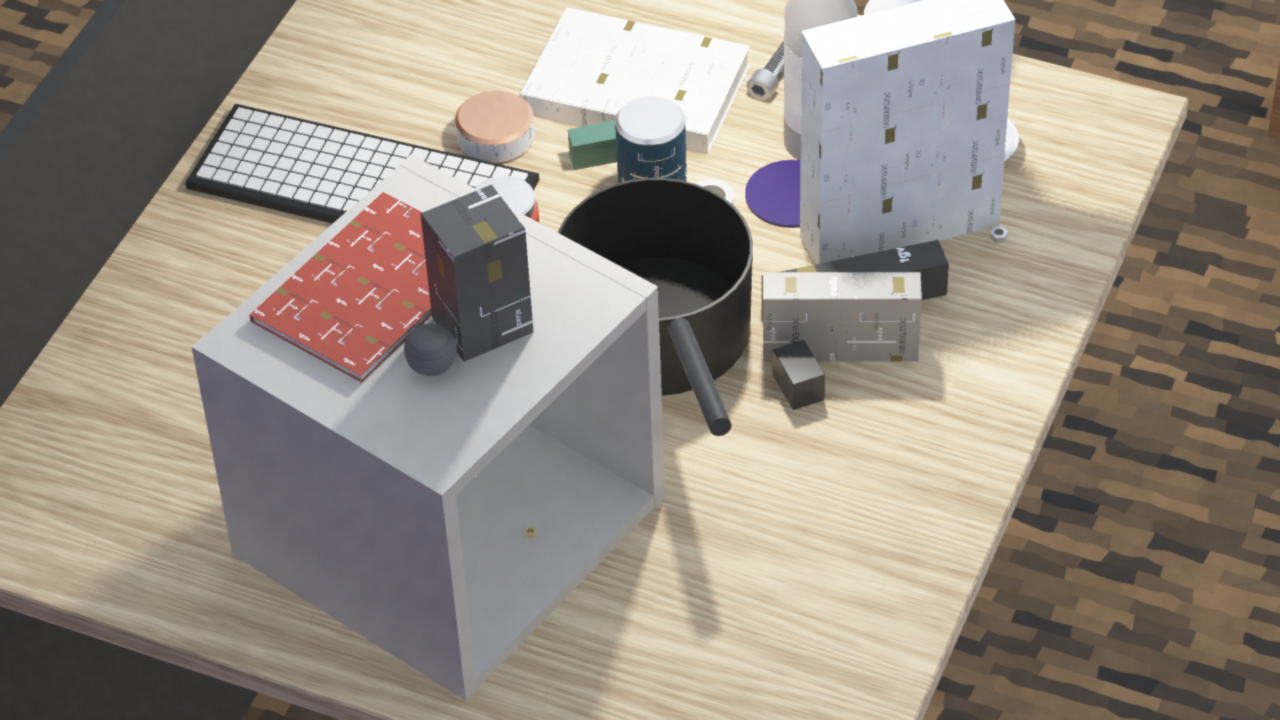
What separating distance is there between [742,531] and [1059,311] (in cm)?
43.6

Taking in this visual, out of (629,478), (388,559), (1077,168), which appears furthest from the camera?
(1077,168)

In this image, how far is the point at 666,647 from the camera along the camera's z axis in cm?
301.1

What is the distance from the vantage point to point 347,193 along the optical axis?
3.41 meters

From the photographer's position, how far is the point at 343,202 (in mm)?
3399

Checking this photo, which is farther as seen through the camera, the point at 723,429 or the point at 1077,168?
the point at 1077,168

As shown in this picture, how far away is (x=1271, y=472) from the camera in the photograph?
431.8 cm

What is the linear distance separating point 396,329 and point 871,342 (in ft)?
1.88

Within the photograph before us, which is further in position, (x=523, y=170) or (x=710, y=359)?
(x=523, y=170)

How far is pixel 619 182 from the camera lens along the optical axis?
11.129 feet

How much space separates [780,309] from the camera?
319.2cm

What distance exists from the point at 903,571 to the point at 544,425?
38.6cm

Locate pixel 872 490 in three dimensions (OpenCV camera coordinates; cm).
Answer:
(22.8, 12.8, 313.3)

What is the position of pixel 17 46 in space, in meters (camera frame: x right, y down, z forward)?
(-0.968, -0.487, 4.970)

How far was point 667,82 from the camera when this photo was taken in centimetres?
349.2

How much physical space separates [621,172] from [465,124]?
19.3cm

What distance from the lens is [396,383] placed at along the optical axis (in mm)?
2844
